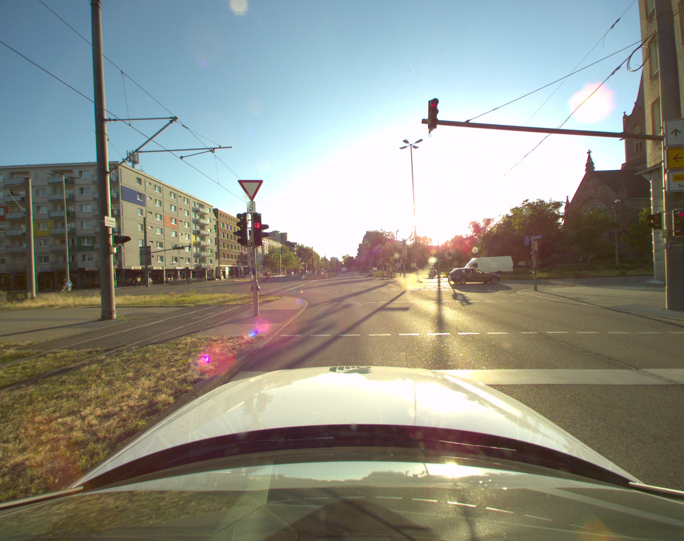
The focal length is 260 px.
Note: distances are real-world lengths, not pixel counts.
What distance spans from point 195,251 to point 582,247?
80831 mm

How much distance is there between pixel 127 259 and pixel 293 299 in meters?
46.6

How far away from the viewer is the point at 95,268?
4251cm

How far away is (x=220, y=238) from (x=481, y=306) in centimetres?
7941

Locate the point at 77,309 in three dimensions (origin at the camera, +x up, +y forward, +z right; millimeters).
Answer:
(-1815, 11623, -12229)

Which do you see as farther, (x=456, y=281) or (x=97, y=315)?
(x=456, y=281)

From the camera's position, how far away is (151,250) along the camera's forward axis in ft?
163

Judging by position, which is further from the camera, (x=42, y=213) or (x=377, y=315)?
(x=42, y=213)

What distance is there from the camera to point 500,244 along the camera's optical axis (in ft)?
227

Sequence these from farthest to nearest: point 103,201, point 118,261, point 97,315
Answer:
point 118,261, point 97,315, point 103,201

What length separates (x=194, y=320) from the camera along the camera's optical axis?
28.4 feet

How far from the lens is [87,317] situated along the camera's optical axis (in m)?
9.53

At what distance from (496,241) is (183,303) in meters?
77.7

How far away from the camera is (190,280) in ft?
176

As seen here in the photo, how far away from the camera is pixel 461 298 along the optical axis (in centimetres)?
1278

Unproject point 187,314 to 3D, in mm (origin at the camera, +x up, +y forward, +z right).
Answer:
(-1752, 10032, -6256)

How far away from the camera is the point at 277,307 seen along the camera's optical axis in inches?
421

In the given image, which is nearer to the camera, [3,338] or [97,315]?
[3,338]

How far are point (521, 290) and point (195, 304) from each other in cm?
1956

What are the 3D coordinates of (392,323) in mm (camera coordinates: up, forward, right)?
(-1501, 7189, 1287)

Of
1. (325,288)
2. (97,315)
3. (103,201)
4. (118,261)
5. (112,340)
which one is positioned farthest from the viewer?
(118,261)

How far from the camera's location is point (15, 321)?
8861mm

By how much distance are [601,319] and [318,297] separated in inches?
451
